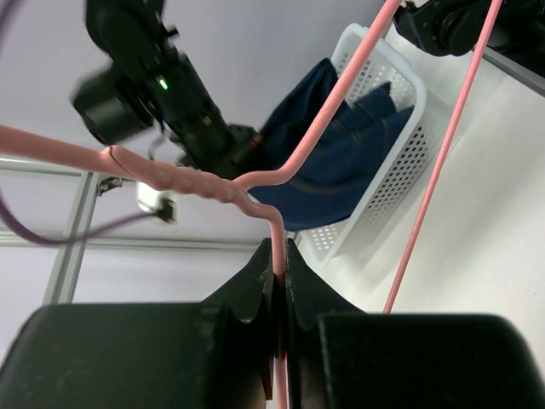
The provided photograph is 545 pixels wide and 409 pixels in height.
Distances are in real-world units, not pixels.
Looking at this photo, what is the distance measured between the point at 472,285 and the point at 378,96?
0.289 metres

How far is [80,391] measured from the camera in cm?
2.9

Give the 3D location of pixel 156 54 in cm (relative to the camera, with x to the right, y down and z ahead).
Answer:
(-10.4, -13.0, 28.5)

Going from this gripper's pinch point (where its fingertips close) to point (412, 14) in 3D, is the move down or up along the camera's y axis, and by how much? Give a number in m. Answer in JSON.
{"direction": "up", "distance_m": 0.201}

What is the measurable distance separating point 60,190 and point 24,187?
71 millimetres

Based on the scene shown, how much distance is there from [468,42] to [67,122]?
2.272 feet

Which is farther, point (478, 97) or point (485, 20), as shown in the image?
point (478, 97)

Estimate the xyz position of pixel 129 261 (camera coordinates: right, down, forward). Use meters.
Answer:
(-0.400, 0.152, 0.895)

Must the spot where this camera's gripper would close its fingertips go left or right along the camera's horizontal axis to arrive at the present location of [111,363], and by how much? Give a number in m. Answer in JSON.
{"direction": "left", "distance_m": 0.016}

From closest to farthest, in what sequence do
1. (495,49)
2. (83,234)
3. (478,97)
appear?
(495,49)
(478,97)
(83,234)

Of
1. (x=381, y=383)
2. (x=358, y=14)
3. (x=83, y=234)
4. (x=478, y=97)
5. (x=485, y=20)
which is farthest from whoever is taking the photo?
(x=358, y=14)

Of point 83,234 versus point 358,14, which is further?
point 358,14

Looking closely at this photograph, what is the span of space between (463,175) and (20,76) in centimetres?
73.9

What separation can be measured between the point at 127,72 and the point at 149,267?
27.65 inches

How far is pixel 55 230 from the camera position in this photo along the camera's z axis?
856 millimetres

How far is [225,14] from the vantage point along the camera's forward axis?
0.572 m

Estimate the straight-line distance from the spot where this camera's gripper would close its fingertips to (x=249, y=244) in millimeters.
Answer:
889

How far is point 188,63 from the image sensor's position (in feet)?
1.058

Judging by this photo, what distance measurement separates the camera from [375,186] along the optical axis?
44.3cm

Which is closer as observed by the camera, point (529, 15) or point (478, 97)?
point (529, 15)

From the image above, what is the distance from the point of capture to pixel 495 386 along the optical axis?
0.093 feet

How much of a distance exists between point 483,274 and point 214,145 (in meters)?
0.351

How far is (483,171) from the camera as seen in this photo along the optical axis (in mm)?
407

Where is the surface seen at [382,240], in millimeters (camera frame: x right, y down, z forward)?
(184, 62, 577)

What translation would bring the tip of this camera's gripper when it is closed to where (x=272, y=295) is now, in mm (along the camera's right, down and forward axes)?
(-2, 5, -62)

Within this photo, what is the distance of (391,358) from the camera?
3.0 centimetres

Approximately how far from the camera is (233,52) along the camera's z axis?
618mm
